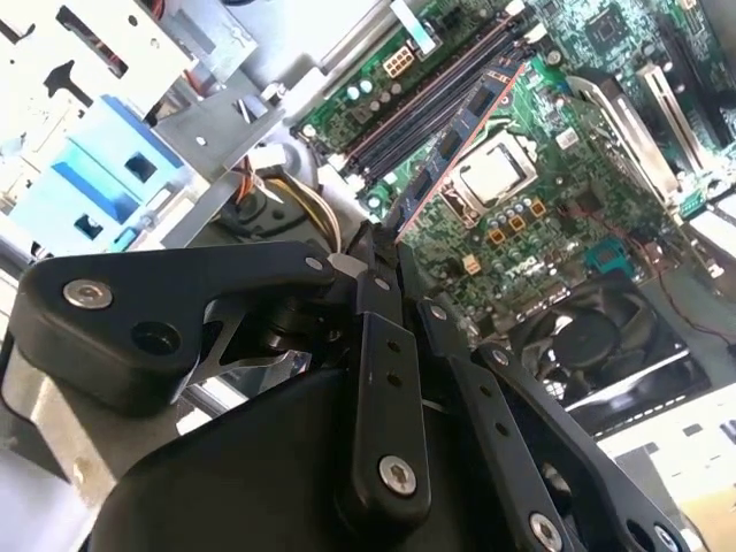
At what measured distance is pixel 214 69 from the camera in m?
0.27

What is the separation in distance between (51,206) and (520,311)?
1.142 feet

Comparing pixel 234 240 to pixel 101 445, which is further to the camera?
pixel 234 240

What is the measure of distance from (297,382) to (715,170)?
15.01 inches

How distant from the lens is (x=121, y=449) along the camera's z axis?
62mm

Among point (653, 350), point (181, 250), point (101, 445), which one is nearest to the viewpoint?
point (101, 445)

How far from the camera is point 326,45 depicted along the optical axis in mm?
318

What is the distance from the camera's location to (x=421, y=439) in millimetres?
72

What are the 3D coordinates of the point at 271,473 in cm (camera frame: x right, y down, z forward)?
(-1.3, 2.7, 6.3)

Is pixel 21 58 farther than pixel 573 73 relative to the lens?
No

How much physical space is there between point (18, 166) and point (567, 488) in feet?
0.81

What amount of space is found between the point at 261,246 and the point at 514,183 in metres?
0.28

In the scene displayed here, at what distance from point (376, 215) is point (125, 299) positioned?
0.983 ft

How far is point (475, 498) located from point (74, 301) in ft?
0.23

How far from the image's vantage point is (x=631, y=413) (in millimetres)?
259

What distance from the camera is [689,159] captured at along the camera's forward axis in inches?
12.57

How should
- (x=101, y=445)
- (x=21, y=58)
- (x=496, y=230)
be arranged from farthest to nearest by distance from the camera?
(x=496, y=230) → (x=21, y=58) → (x=101, y=445)

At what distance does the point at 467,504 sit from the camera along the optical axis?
0.07 meters

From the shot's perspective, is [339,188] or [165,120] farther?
[339,188]

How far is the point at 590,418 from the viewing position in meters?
0.27

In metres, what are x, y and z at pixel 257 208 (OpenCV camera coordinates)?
(-0.091, -0.055, 0.377)

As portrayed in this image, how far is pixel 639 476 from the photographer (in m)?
0.40

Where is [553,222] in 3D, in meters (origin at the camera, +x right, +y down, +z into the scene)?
(0.148, -0.042, 0.360)
